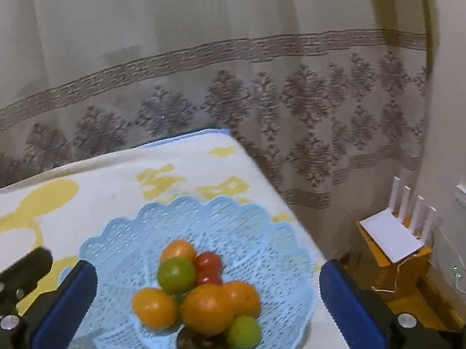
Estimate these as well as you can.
> Sliding the camera sideways to centre the white router, which way should it move, right or left?
Right.
> If the white router got shoved toward the green tomato at <177, 273>, would it move to the right from the camera's view?
No.
> In the OpenGL convention, where the camera looks down the negative z axis, which object has the more negative z value, the orange tomato at <182, 249> or the white router?
The white router.
> Would it be accurate to say the orange tomato at <182, 249> is farther from the camera than the white router?
No.
